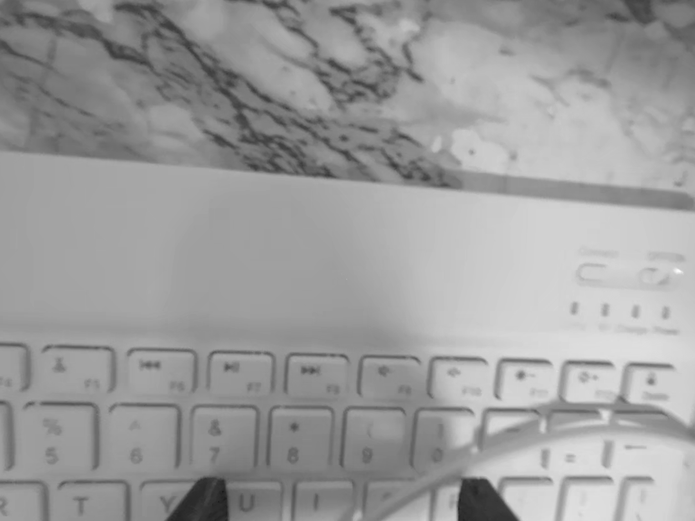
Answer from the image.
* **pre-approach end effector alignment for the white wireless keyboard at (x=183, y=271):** 3.3cm to the left, 4.2cm up
